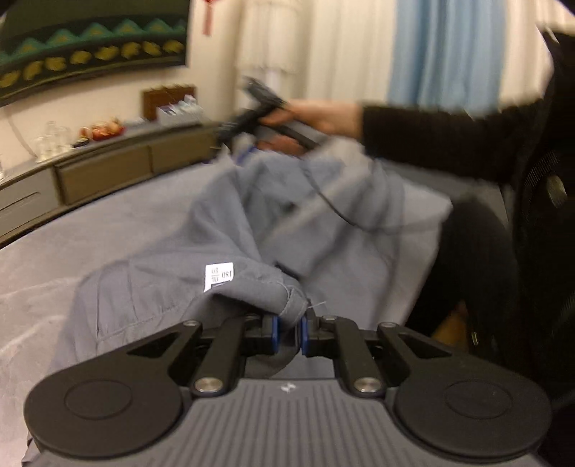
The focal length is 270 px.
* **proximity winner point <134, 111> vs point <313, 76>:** point <134, 111>
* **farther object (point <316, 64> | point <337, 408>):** point <316, 64>
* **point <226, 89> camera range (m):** 1.9
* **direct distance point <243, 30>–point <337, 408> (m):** 2.2
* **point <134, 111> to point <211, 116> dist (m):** 0.7
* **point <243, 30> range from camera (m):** 1.5
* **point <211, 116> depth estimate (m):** 2.0
